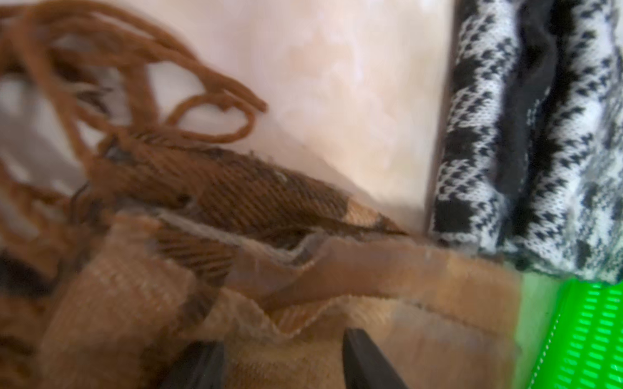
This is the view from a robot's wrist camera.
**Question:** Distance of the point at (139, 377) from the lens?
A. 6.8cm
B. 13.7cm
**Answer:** A.

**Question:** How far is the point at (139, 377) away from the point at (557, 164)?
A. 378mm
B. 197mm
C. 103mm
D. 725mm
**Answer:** B.

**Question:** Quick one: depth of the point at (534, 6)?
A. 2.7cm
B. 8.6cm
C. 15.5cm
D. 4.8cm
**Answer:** C.

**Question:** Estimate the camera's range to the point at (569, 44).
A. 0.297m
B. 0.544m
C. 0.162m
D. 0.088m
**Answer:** C.

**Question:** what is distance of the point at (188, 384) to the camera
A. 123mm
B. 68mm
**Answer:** B.

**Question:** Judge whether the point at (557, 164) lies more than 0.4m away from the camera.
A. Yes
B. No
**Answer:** B.

